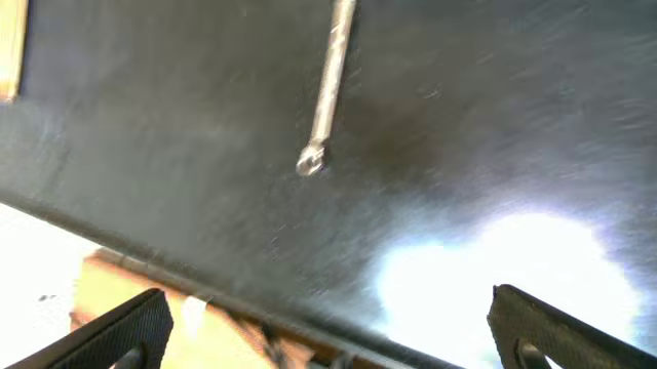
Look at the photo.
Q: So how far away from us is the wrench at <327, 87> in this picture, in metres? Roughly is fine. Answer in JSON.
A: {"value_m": 0.32}
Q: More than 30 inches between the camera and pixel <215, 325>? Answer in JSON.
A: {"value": false}
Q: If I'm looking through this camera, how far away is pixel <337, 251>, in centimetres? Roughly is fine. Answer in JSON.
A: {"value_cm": 32}
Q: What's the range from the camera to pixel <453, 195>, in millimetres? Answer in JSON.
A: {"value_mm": 281}
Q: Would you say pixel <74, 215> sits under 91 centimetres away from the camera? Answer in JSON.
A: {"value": true}
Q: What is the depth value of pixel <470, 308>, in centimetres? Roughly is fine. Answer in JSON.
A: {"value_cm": 28}
